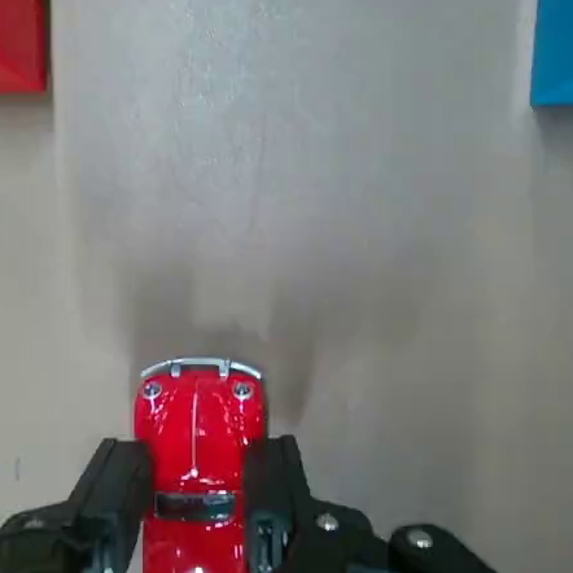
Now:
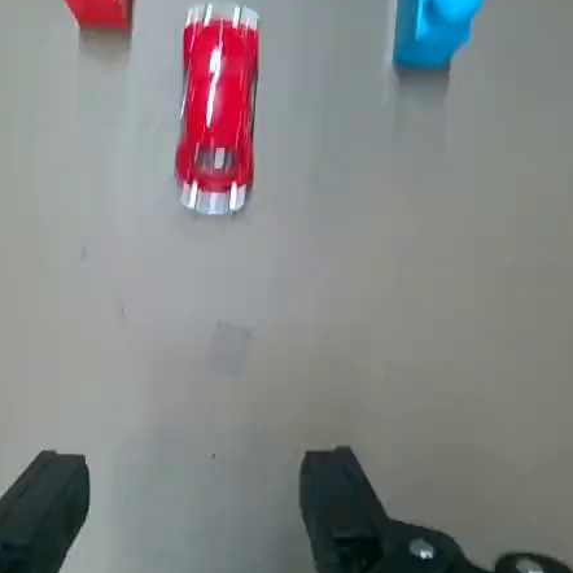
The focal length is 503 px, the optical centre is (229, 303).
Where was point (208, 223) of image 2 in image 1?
hidden
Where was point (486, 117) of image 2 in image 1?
out of view
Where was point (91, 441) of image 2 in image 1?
out of view
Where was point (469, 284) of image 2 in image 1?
out of view
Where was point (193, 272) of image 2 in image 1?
hidden
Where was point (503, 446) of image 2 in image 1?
out of view
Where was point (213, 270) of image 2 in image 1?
hidden
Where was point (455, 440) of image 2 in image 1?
out of view
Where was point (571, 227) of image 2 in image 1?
out of view
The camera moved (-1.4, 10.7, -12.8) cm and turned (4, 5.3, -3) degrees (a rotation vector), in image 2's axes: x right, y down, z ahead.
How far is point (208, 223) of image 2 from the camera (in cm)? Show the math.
In image 1: hidden, so can't triangulate
Depth by eye ~ 31.1 cm
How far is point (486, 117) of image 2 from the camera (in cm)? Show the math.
In image 1: out of view, so can't triangulate
Depth by eye ~ 31.3 cm
